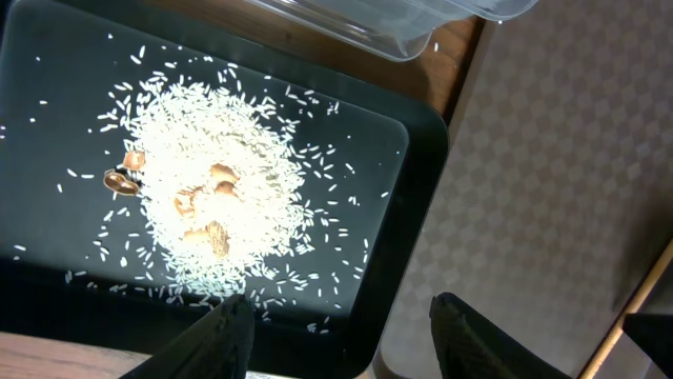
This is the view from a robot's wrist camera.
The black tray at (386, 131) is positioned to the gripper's right.
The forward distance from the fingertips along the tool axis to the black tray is 159mm.
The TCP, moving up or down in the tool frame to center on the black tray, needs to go 5mm up.
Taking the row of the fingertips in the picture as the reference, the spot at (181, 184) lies above it.
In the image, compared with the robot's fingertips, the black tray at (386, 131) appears higher.
